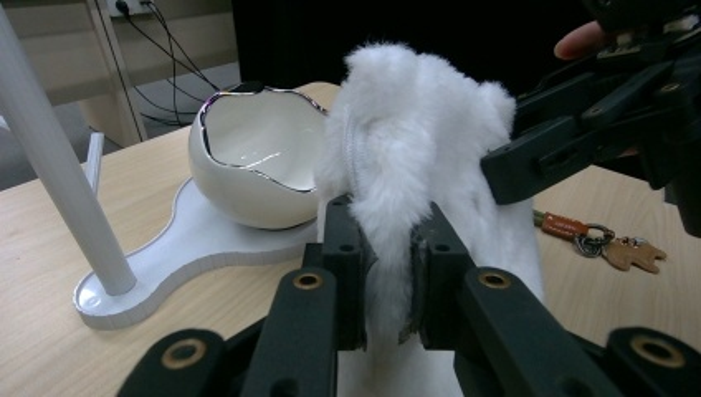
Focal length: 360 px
Question: Estimate the camera's range to the surface at (156,63). In mm, please. No need to be exact.
Answer: 1524 mm

Question: I want to know how far the surface at (91,315) is from the camera. In mm, please. No need to be exact.
Answer: 237 mm

Question: The surface at (399,134) — depth? In mm, please. No need to be exact.
Answer: 101 mm

Question: Of the two, the surface at (114,60) and the surface at (501,320), which is closest to the camera?
Answer: The surface at (501,320)

Question: Now find how far the surface at (501,320) is from the surface at (91,315). In mm, please. No need to be exact.
Answer: 272 mm

Question: How much distance separates the camera from the surface at (678,113)? In mm, please. No need to be exact.
Answer: 136 mm

